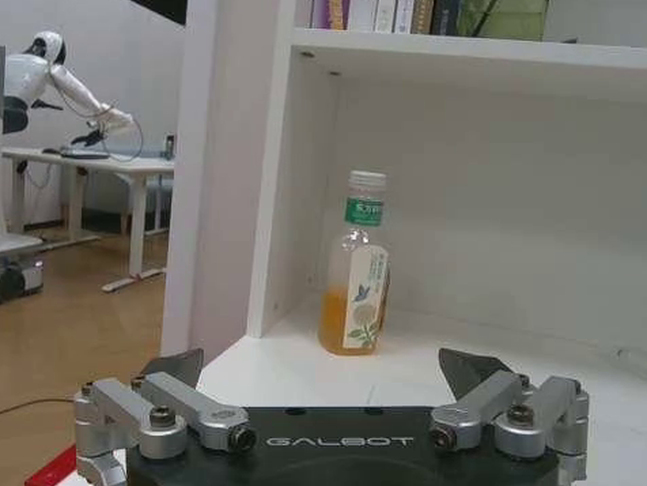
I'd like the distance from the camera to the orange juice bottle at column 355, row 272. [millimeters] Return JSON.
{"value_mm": 581}
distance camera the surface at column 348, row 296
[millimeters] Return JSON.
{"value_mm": 585}
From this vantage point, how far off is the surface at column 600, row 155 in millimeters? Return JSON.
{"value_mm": 722}
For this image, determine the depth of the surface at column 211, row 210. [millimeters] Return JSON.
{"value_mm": 886}
